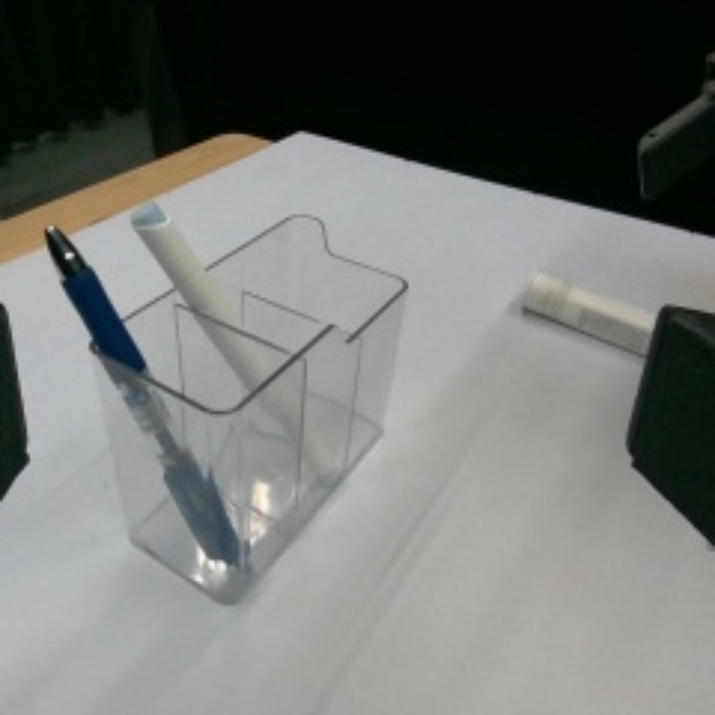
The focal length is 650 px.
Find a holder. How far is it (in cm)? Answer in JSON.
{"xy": [278, 436], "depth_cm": 22.2}
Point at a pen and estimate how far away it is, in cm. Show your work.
Position in the image: (195, 493)
Edge pixels: (58, 230), (231, 562)
Span in pixels = √((231 - 58)² + (562 - 230)²) = 374 px
Physical span ≈ 13.2 cm
Depth = focal length · physical span / span in pixels = 650 · 13.2 / 374 = 22.9 cm
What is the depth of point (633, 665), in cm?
23.7
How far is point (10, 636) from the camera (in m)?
0.24
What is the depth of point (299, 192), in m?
0.57
